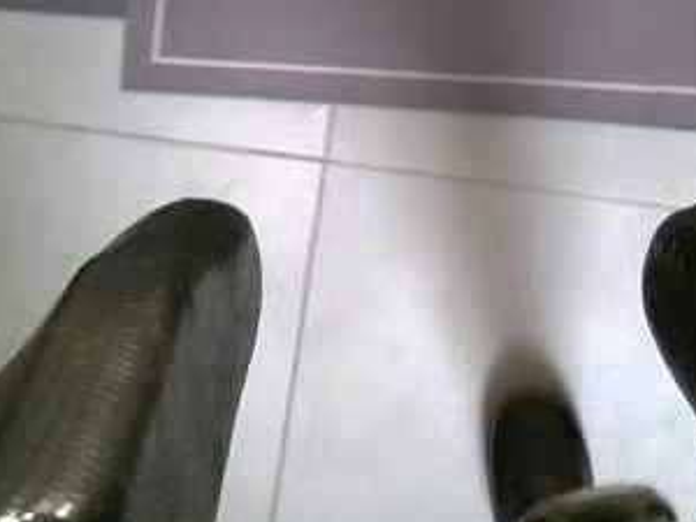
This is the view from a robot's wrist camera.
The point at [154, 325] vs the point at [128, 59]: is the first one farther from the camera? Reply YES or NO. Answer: NO
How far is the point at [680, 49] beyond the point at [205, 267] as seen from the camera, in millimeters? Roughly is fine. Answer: 556 mm
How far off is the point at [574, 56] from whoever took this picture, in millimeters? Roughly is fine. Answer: 646 mm
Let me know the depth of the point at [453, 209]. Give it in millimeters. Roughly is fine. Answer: 668 mm
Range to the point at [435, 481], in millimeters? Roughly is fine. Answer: 680 mm
